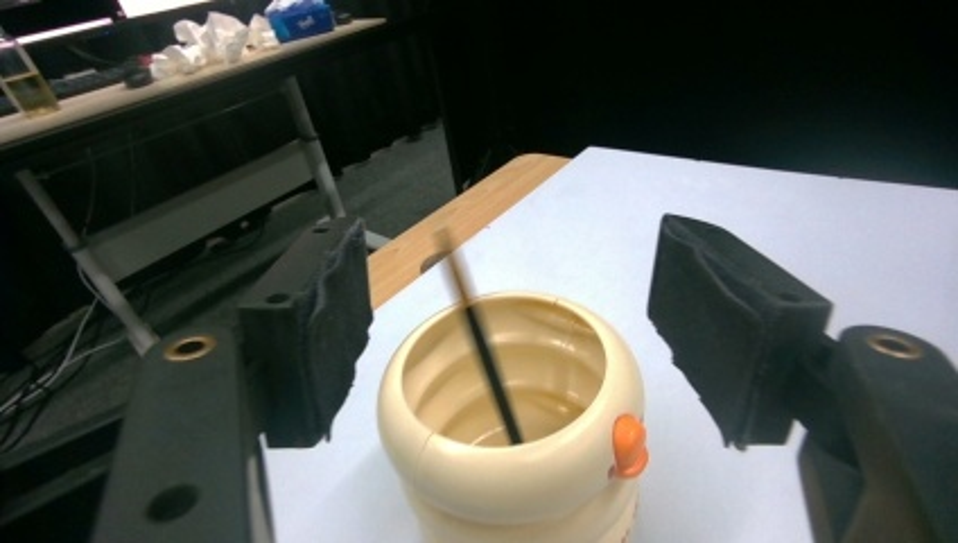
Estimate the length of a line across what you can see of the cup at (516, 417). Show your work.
Real size ≈ 9.5 cm
Edges: (378, 417), (640, 417)
Size in pixels = 640 − 378 = 262 px
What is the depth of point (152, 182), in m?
1.53
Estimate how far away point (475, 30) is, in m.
1.30
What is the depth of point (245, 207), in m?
1.68
